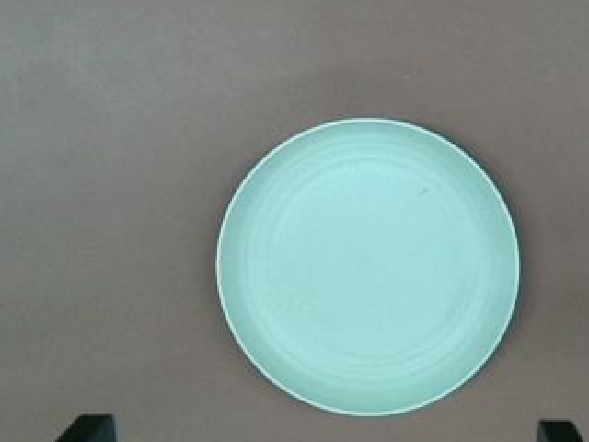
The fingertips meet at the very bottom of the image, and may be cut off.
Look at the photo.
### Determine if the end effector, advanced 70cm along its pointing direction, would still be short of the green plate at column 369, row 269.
no

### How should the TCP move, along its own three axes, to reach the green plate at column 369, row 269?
0.6cm to the right, 6.0cm down, 38.8cm forward

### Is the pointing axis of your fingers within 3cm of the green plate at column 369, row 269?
no

